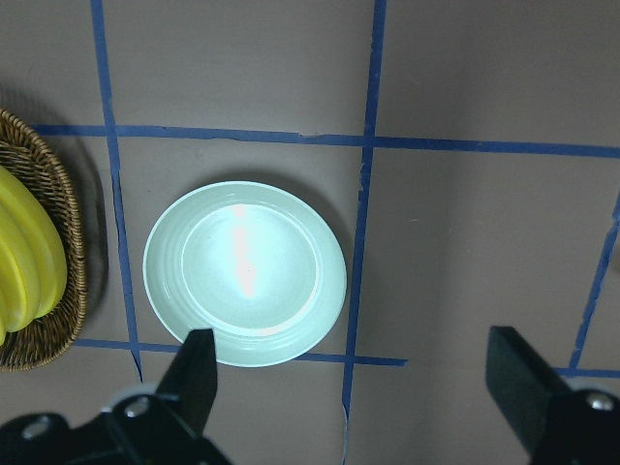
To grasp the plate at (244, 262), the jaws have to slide left.
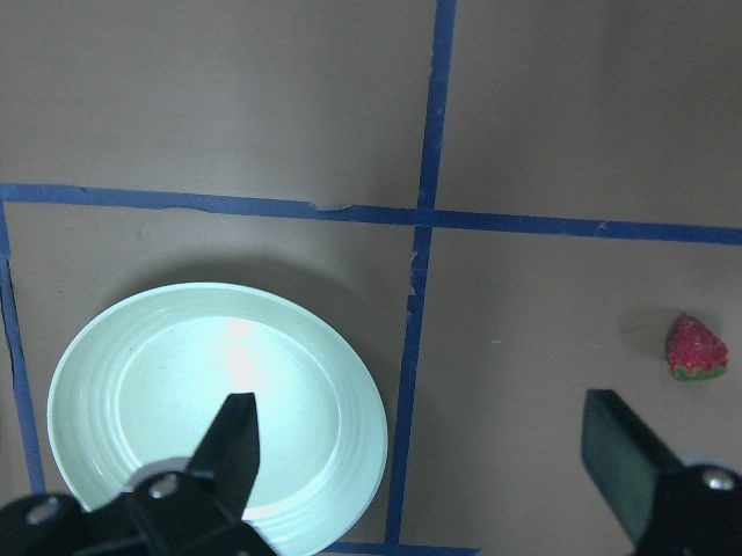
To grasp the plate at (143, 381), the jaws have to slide left.
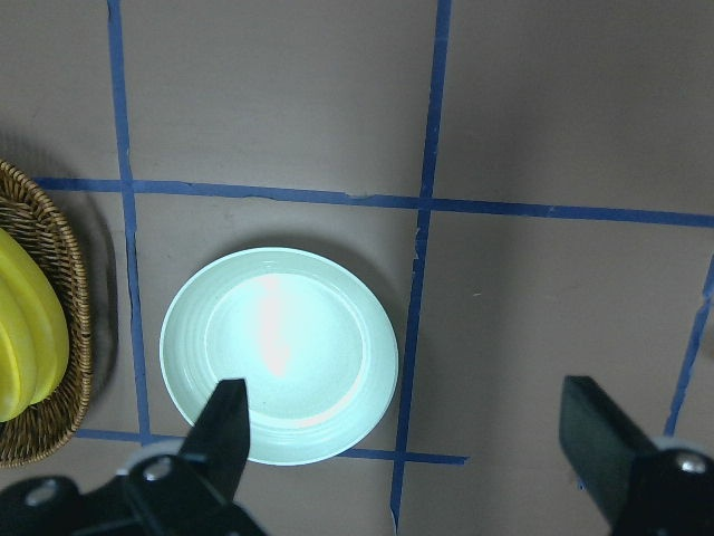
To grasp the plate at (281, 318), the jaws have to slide left.
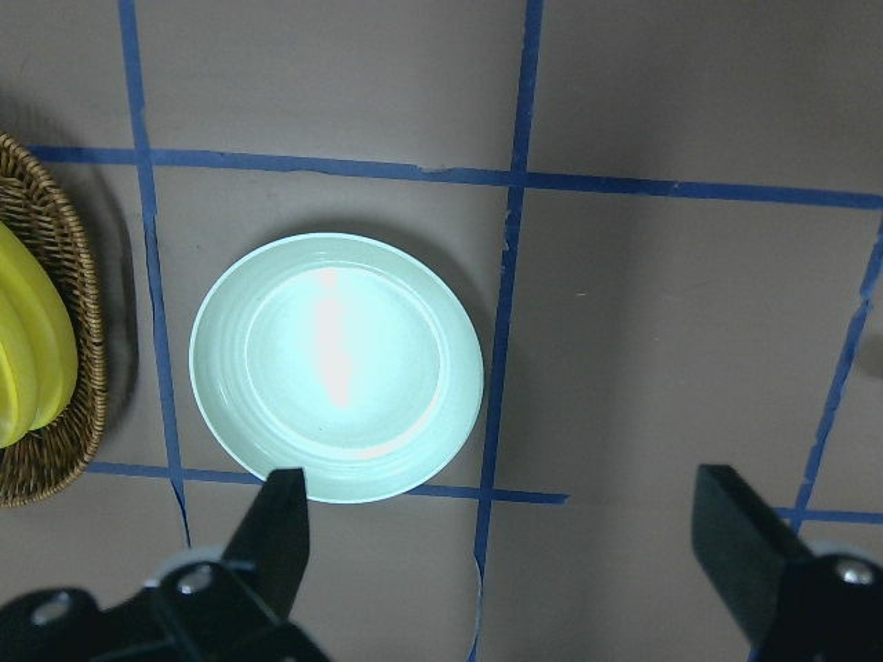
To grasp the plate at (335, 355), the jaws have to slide left.
